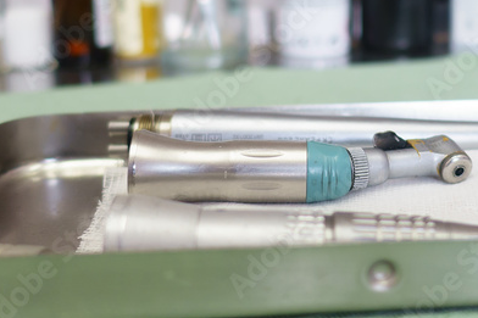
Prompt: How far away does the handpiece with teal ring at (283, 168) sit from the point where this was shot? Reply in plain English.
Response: About 8.0 inches.

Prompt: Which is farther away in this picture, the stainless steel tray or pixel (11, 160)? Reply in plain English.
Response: Pixel (11, 160) sits farther back.

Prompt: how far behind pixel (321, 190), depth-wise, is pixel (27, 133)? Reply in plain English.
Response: 1.7 inches, approximately.

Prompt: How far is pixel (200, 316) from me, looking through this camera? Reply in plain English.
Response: Depth: 6.7 inches.

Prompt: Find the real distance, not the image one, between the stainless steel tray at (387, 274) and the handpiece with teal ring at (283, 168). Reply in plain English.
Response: I get 1.7 inches.

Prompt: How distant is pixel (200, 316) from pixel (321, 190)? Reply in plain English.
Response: 1.8 inches or so.

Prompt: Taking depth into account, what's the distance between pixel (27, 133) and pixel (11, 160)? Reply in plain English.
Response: About 0.3 inches, straight-line.

